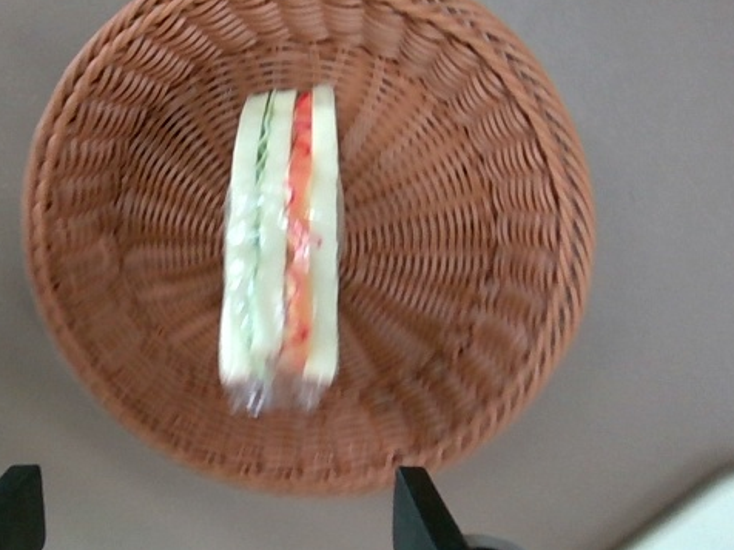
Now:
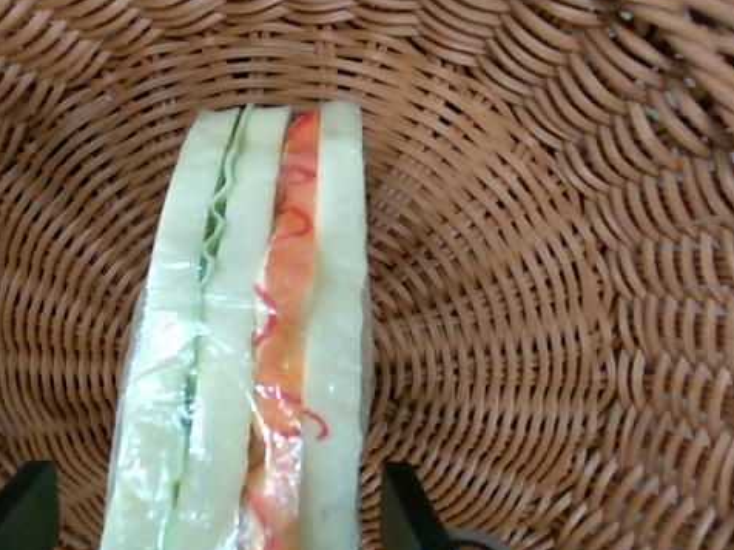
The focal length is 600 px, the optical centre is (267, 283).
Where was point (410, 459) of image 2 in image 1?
[381, 289]
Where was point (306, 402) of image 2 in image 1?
[311, 230]
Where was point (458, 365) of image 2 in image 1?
[402, 230]
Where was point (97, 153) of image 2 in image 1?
[189, 123]
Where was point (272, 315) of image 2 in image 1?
[293, 193]
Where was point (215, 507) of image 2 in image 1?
[273, 278]
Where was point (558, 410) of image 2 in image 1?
[464, 254]
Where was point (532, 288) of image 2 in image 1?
[441, 183]
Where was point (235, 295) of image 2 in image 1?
[274, 185]
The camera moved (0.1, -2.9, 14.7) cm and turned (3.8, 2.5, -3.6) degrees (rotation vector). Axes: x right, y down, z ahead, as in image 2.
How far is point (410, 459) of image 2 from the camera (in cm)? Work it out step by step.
Match in image 1: (381, 289)
Lens distortion: small
Without the rotation = (381, 289) rotated by (-3.8, -2.5, 3.6) degrees = (353, 335)
Parallax in y = 335 − 459 = -124 px
Pixels from centre = 335 − 283 = 52 px
Depth = (focal length × move down − pixels from centre × move ahead) ÷ parallax = (600 × (-2.9) − 52 × 14.7) ÷ (-124) = (-1740 − 764.4) ÷ (-124) = -2504.4 ÷ (-124) = 20.2 cm
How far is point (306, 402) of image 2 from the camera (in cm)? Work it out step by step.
Match in image 1: (311, 230)
Lens distortion: small
Without the rotation = (311, 230) rotated by (-3.8, -2.5, 3.6) degrees = (287, 272)
Parallax in y = 272 − 402 = -130 px
Pixels from centre = 272 − 283 = -11 px
Depth = (focal length × move down − pixels from centre × move ahead) ÷ parallax = (600 × (-2.9) − (-11) × 14.7) ÷ (-130) = (-1740 − (-161.7)) ÷ (-130) = -1578.3 ÷ (-130) = 12.1 cm
